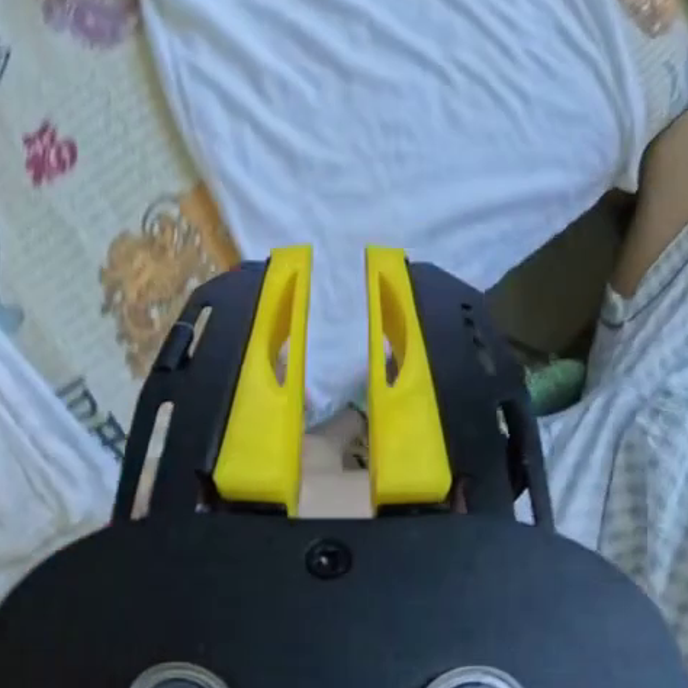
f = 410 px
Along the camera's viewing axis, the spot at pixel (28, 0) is 8.4 in out.
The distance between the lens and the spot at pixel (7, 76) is 9.3 in.
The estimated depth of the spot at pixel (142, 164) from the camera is 11.7 in.
